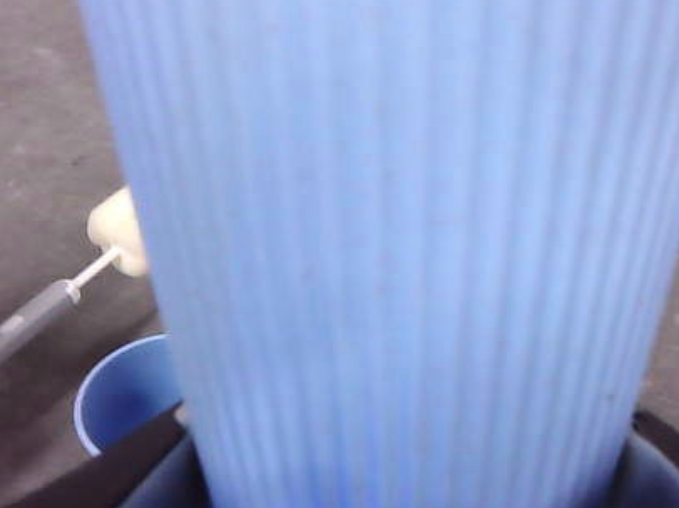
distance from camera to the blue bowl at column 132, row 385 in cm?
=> Around 38.5 cm
